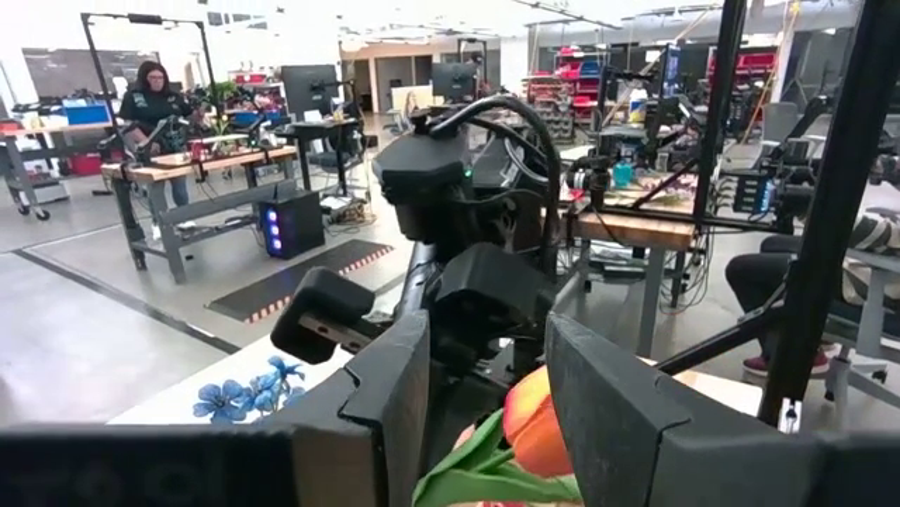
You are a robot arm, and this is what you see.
**Pulled directly away from the camera, would the green stem seen at 498,458 lead the way ahead of the orange bloom seen at 551,464?**
yes

**First claim: the orange bloom seen at 551,464 is closer to the camera than the green stem seen at 498,458. Second claim: the green stem seen at 498,458 is closer to the camera than the orange bloom seen at 551,464. Which should be rejected, the second claim or the first claim?**
the second claim

